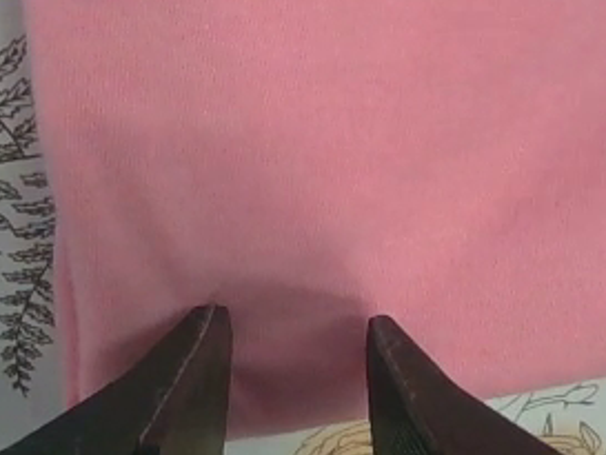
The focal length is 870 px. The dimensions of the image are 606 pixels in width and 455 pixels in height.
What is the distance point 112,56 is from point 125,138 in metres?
0.013

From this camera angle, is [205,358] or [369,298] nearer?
[205,358]

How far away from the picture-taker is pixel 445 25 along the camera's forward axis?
0.461 ft

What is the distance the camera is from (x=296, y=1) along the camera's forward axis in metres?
0.134

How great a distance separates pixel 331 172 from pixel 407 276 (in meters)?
0.025

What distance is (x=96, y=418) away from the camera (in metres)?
0.095

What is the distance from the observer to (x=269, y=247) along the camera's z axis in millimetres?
146

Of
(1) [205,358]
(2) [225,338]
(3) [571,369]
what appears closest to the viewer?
(1) [205,358]

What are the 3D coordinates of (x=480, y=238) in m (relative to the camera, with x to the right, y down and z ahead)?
(0.032, 0.002, 0.155)

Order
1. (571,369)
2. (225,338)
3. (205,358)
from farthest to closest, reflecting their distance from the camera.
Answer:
1. (571,369)
2. (225,338)
3. (205,358)

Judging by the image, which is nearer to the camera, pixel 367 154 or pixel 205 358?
pixel 205 358

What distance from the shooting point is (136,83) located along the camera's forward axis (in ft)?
0.432

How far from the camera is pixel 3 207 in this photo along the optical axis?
0.137 m

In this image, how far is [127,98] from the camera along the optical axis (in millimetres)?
132

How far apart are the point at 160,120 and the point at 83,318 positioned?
36 millimetres

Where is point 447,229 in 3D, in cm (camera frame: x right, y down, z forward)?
(2.5, 0.0, 15.3)

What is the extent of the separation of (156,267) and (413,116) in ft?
0.161

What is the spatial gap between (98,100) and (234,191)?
0.026 meters

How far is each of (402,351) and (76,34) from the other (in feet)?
0.216

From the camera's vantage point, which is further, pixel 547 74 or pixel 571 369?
pixel 571 369

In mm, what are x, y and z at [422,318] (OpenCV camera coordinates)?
(22, 16, 158)

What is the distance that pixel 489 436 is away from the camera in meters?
0.090

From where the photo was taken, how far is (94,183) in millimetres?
135
